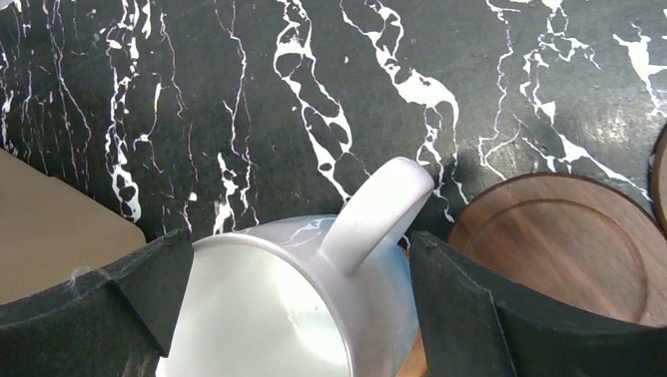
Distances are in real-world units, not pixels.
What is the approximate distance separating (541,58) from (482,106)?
3.0 centimetres

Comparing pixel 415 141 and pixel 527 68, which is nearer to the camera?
pixel 527 68

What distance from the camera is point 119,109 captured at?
0.986ft

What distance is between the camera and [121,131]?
301 millimetres

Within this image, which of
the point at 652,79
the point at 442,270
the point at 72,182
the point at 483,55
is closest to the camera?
the point at 442,270

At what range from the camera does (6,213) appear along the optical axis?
235 millimetres

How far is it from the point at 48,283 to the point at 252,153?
12.9 centimetres

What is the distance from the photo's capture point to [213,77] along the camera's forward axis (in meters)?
0.263

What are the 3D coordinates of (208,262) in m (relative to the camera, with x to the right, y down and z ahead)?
(-0.048, 0.028, 0.163)

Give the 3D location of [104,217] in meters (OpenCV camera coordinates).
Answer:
(-0.150, 0.019, 0.276)

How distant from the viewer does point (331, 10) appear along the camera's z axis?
22.7 cm

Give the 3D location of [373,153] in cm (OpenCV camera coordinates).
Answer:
(2.0, -1.8, 22.2)

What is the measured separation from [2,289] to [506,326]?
22.8 cm

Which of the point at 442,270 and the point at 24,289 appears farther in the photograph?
the point at 24,289

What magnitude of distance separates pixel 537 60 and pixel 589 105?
0.093 feet

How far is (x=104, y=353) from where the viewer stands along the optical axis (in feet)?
0.284

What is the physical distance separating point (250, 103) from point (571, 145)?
0.167 m

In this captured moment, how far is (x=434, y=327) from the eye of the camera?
117 mm

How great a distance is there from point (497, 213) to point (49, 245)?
0.229 metres

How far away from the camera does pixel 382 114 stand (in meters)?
0.219

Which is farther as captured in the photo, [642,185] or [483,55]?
[483,55]

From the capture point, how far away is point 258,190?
0.254 m

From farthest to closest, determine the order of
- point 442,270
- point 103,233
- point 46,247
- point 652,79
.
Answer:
point 103,233
point 46,247
point 652,79
point 442,270
